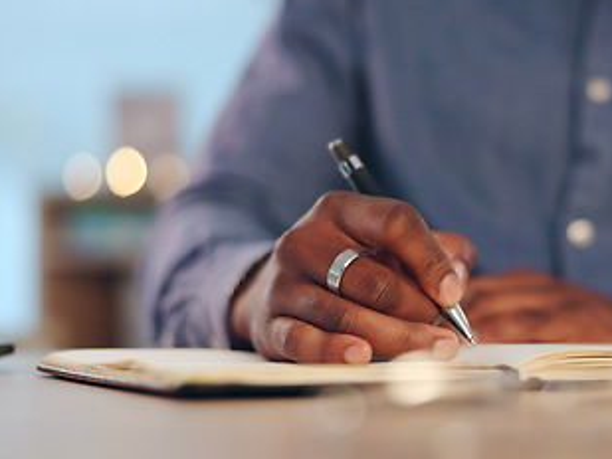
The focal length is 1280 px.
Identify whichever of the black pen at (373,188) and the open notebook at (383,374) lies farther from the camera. The black pen.
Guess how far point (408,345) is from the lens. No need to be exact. 507mm.
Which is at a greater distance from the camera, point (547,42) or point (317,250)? Point (547,42).
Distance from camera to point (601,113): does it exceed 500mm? Yes.
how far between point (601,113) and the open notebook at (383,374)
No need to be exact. 439mm.
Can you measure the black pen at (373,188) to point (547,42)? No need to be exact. 318mm.
